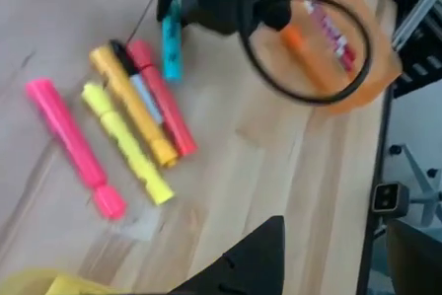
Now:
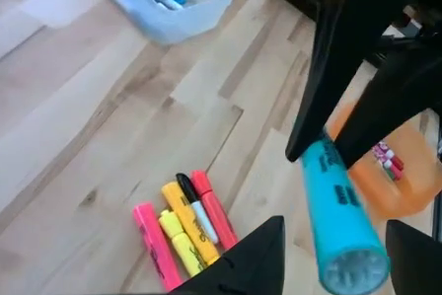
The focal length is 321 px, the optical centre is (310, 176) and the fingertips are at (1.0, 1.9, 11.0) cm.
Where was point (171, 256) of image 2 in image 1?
[87, 144]
